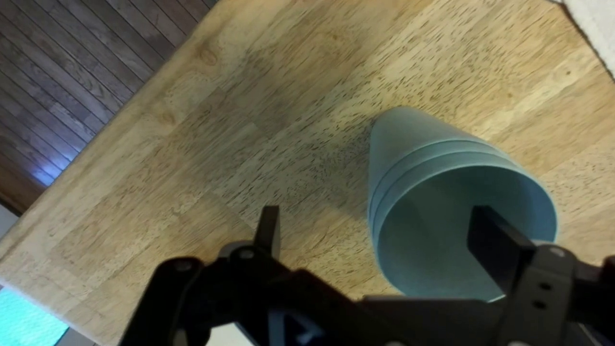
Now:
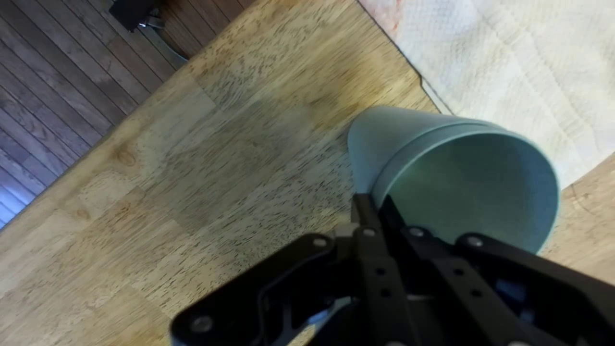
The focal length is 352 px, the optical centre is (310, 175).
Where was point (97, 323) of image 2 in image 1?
[182, 229]
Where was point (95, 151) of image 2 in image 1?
[177, 52]
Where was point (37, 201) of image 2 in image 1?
[125, 106]
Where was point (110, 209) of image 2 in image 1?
[193, 113]
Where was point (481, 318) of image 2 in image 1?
on the gripper
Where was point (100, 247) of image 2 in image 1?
[184, 152]
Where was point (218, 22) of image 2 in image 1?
out of view
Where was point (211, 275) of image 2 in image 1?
[287, 181]
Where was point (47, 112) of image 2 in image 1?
[102, 70]
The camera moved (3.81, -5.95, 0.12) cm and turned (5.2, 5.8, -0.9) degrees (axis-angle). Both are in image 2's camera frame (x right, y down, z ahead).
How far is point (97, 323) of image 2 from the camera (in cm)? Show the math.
In image 1: (182, 229)
Lens distortion: small
With the camera's turn undone = (182, 229) rotated by (-5.2, -5.8, 0.9) degrees = (136, 263)
Shift in y = 263 − 323 = -60 px
Pixels from centre = 263 − 175 = 88 px
Depth = (focal length × move down − pixels from centre × move ahead) / shift = (352 × (-5.95) − 88 × 0.12) / (-60) = (-2094.4 − 10.56) / (-60) = -2104.96 / (-60) = 35.1 cm
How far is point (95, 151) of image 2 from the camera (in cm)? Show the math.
In image 1: (177, 52)
Lens distortion: small
With the camera's turn undone = (177, 52) rotated by (-5.2, -5.8, 0.9) degrees = (141, 80)
Shift in y = 80 − 151 = -71 px
Pixels from centre = 80 − 175 = -95 px
Depth = (focal length × move down − pixels from centre × move ahead) / shift = (352 × (-5.95) − (-95) × 0.12) / (-71) = (-2094.4 − (-11.4)) / (-71) = -2083 / (-71) = 29.3 cm
